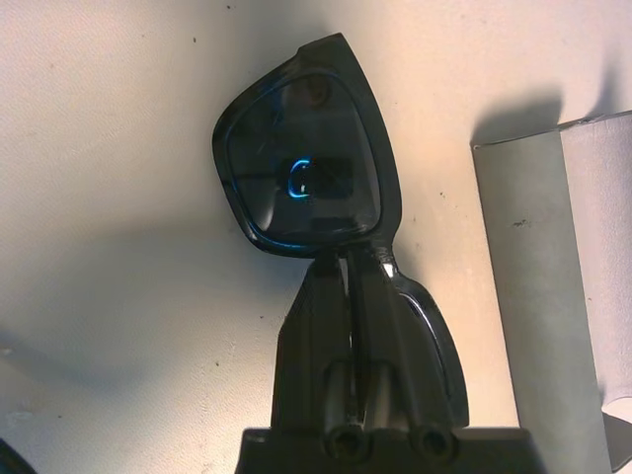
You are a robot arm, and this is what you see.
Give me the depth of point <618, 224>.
19.7 cm.

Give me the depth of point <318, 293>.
10.1 cm.

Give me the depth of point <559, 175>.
15.1 cm.

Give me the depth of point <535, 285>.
16.5 cm.

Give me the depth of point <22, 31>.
11.1 cm.

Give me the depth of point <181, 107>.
12.7 cm.

